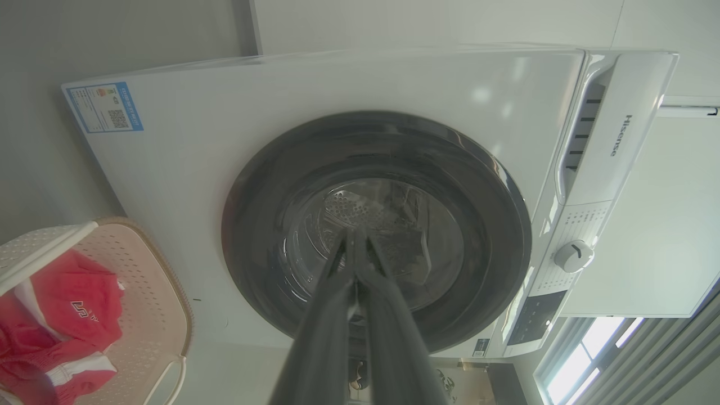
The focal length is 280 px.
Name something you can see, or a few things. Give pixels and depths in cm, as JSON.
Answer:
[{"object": "white dial", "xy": [572, 256], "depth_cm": 44.0}]

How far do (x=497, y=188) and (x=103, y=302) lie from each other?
587 mm

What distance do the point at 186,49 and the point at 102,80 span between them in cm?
40.2

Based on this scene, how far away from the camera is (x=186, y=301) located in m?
0.477

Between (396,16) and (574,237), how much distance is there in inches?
31.64

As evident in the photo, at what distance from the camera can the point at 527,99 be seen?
0.326 metres

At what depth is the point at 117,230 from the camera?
373 millimetres

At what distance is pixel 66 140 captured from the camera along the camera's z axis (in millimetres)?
407

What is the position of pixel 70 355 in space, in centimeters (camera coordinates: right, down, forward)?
(-35.8, 17.2, 31.7)

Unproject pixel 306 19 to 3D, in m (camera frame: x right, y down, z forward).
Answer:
(-0.172, -0.636, 0.871)

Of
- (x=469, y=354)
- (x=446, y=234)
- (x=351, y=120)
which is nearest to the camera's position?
(x=351, y=120)

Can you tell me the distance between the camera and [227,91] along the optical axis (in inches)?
13.84

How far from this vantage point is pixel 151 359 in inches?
18.02

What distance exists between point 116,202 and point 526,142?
2.251 feet

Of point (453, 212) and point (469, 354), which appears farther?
point (469, 354)

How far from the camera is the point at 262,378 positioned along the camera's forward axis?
1114 mm

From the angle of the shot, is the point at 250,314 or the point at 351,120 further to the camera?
the point at 250,314

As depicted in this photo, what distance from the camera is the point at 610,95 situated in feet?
1.056
